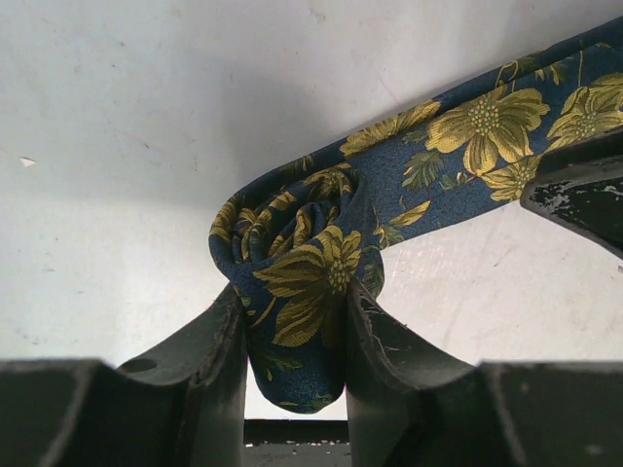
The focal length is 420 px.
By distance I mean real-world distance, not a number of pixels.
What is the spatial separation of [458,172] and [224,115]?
10.0 centimetres

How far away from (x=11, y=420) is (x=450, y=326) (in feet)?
0.747

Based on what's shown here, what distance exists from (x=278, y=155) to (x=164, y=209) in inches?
2.08

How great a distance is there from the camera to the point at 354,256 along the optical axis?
126mm

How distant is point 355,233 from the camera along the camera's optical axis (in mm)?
127

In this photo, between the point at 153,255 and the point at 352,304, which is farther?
the point at 153,255

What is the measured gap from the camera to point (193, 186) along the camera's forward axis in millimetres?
173

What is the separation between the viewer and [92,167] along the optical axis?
0.162m

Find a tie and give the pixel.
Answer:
(476, 125)

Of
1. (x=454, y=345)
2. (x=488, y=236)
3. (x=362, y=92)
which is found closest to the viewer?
(x=362, y=92)

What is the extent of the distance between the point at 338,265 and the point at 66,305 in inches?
5.34

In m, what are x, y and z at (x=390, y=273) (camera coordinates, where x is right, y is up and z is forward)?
(0.040, -0.020, 0.210)

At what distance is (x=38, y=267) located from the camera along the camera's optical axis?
6.86 inches

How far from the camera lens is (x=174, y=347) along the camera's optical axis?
0.081 m

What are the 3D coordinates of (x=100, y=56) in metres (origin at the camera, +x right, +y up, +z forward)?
(-0.075, 0.063, 0.147)

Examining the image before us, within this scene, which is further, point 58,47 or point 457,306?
point 457,306

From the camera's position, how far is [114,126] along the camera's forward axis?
0.158 metres

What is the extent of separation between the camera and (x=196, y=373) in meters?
0.064
